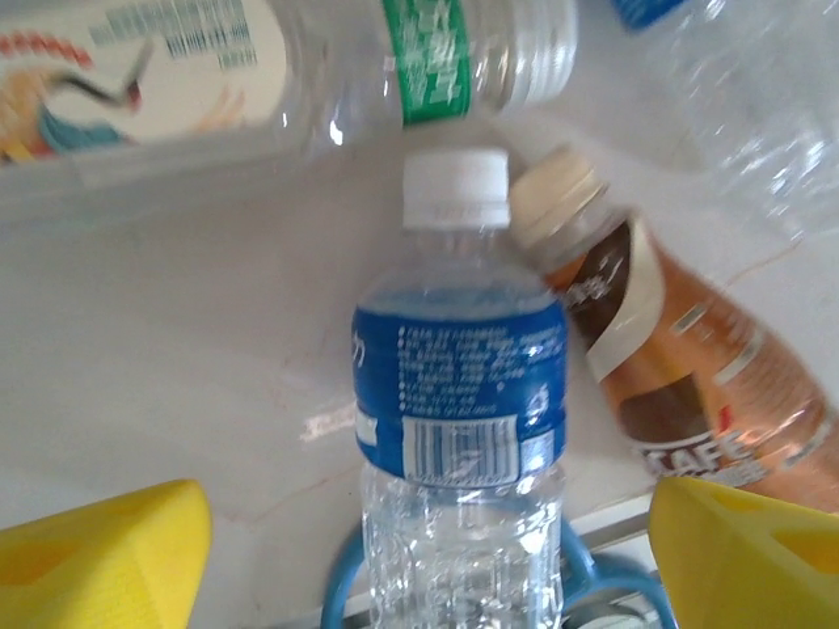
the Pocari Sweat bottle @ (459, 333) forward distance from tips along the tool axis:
4.1 centimeters
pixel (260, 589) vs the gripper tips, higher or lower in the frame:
lower
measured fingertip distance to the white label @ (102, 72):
11.1 centimeters
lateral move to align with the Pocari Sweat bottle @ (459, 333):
right by 0.8 centimeters
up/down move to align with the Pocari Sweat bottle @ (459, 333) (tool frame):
up by 1.4 centimeters
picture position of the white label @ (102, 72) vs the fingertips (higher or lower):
higher
